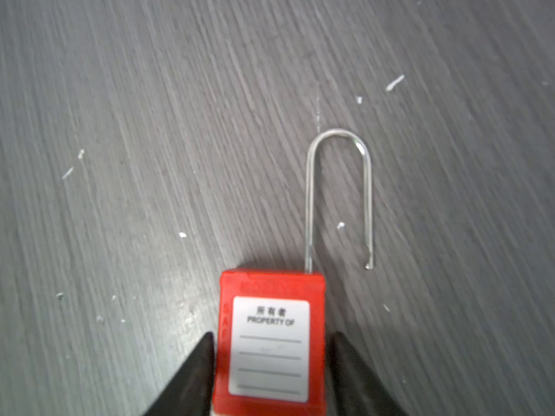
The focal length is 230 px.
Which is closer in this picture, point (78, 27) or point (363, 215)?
point (363, 215)

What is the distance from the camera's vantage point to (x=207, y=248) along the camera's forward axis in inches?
4.24

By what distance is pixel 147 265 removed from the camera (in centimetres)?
10.9

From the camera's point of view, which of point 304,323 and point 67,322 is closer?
point 304,323

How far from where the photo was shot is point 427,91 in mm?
109

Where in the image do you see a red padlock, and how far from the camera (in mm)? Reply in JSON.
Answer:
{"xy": [269, 346], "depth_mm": 81}

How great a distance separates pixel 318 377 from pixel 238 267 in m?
0.050

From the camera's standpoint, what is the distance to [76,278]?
0.111 meters

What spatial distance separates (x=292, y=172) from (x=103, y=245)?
0.318 ft

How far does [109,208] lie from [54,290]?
4.5cm

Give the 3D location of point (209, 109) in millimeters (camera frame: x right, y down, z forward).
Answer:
(-34, -46, 116)

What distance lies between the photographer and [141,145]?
0.117 meters

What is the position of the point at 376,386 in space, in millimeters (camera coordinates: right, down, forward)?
(28, 48, 67)

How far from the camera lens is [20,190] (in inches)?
4.70

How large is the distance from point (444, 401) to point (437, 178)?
8.5 centimetres

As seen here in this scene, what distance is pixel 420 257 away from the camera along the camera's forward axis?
100mm

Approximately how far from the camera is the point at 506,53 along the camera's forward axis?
108 millimetres

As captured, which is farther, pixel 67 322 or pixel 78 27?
pixel 78 27
